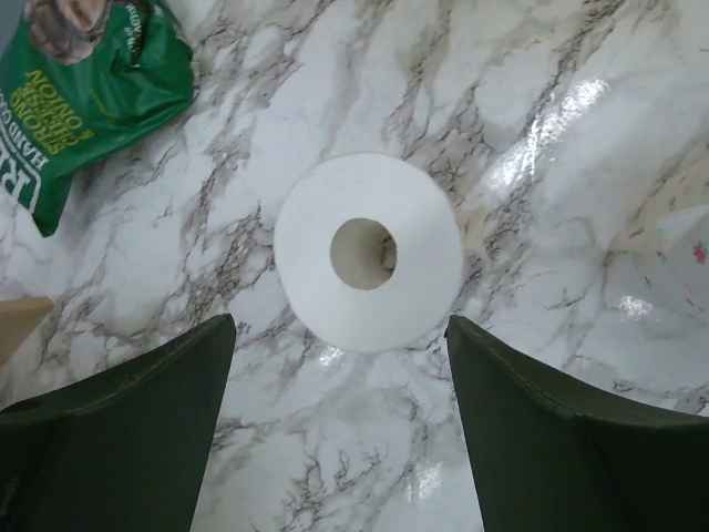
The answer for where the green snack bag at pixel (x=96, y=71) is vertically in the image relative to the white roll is up.
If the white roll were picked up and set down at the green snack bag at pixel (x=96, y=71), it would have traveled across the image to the left.
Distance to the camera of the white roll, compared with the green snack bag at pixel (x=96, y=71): closer.
